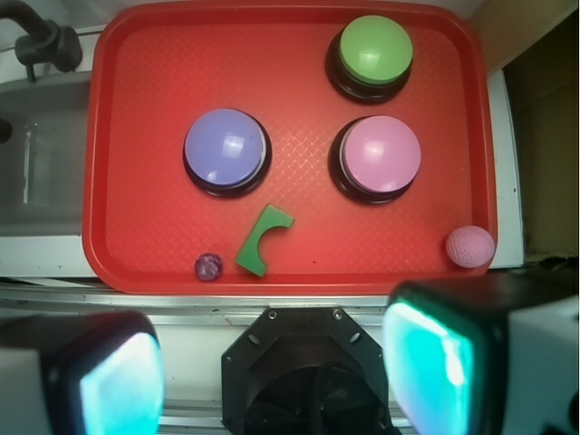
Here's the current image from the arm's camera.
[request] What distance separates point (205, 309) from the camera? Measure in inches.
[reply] 11.3
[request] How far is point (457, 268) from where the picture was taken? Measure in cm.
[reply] 29.7
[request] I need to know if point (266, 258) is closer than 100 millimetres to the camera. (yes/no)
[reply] No.
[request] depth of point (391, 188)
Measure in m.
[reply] 0.270
